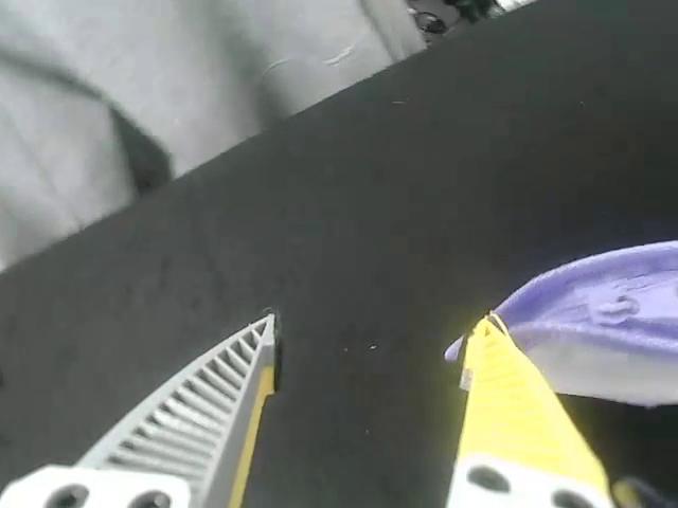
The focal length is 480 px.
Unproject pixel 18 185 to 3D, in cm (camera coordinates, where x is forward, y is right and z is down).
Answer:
(64.1, -40.9, -8.3)

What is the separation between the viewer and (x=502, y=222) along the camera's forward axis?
0.366 metres

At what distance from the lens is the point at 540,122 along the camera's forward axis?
0.385 meters

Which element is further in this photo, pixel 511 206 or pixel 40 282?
pixel 40 282

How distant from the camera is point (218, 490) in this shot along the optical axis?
0.080 m

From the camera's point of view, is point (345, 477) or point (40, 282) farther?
point (40, 282)

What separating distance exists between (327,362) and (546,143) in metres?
0.241

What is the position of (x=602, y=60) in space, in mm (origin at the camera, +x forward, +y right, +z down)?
(387, 220, -150)

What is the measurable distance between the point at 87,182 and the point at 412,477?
23.60 inches

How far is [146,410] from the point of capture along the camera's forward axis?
0.090m

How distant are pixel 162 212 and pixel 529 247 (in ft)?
1.127

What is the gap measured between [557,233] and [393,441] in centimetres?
19.0

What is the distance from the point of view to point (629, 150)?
35.4 centimetres

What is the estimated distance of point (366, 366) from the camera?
0.361 m

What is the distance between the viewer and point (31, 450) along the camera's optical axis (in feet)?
1.453

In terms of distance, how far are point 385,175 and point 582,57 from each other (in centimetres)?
18.4

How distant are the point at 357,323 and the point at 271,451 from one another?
115mm

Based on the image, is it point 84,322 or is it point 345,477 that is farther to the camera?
point 84,322

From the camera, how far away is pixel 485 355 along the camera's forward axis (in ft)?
0.369

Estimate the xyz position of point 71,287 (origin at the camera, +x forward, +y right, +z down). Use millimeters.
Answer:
(495, -262, 40)

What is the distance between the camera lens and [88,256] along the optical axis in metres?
0.503
